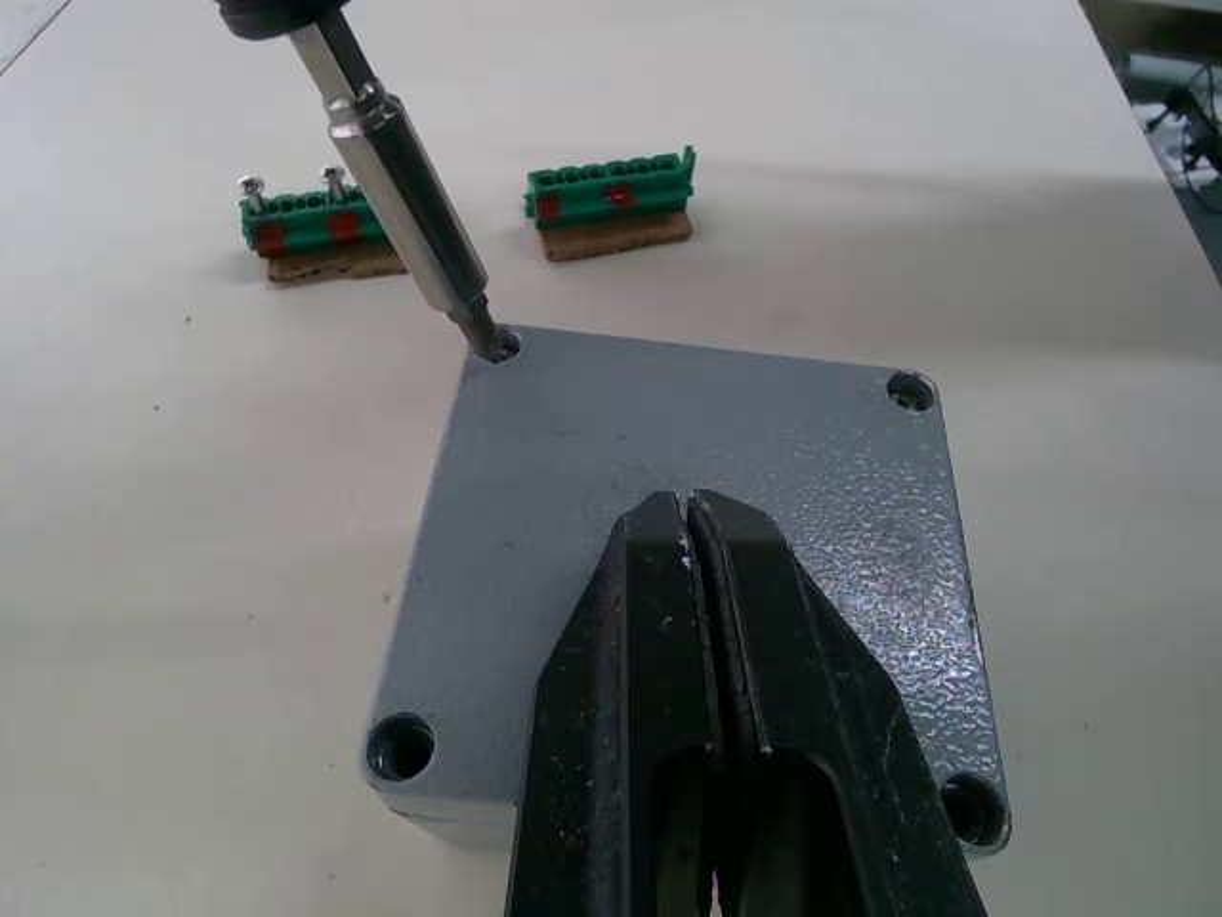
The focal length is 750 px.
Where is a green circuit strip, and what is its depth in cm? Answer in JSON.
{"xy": [566, 195], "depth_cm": 19.7}
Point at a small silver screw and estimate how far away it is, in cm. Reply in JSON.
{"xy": [252, 186], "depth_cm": 18.1}
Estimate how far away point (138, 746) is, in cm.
12.7
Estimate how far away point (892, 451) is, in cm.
11.4
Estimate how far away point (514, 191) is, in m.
0.22
